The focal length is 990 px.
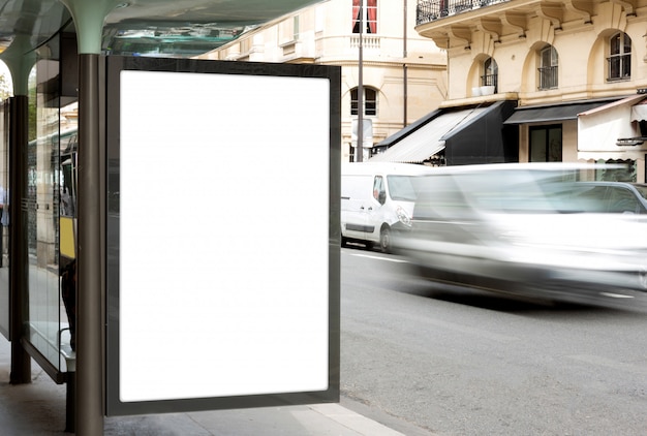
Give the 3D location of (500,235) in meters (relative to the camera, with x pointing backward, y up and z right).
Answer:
(-12.93, -0.22, 2.30)

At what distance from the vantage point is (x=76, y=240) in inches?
196

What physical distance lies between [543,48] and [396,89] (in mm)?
12914

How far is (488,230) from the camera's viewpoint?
13117 mm

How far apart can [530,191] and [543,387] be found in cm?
533

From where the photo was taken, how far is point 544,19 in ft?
97.2

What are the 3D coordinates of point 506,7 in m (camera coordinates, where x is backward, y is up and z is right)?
(-30.03, 6.35, 5.54)

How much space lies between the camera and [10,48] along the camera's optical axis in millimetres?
6613

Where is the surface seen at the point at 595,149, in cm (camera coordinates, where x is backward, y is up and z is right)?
(-2523, 174, 691)

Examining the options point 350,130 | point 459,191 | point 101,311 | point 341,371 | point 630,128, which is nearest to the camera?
point 101,311

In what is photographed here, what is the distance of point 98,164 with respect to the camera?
455cm

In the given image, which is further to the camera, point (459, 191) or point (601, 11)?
point (601, 11)

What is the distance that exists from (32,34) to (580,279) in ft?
27.2

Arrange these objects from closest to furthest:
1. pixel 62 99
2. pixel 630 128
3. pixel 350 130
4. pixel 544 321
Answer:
pixel 62 99, pixel 544 321, pixel 630 128, pixel 350 130

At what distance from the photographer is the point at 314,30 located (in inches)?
1705

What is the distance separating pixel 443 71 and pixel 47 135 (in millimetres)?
39048

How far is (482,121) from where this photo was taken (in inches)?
1216

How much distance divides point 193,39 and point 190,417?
2497mm

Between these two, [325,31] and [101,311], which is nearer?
[101,311]

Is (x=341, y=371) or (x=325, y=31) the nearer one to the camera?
(x=341, y=371)

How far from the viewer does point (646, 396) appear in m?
7.87

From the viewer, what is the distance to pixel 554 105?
28.9 metres

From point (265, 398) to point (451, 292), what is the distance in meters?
9.81
